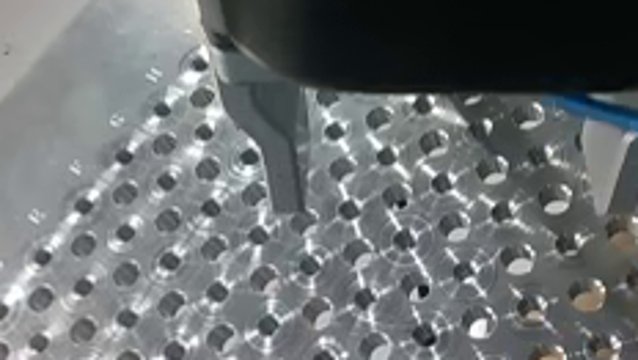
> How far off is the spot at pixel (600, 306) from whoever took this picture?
20.7 cm
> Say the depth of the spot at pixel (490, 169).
23.7 cm
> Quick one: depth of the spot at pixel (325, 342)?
22.8 cm
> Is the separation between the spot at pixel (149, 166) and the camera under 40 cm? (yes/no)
yes
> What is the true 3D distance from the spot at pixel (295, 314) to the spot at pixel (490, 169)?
6.9 cm
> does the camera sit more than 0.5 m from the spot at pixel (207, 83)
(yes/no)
no
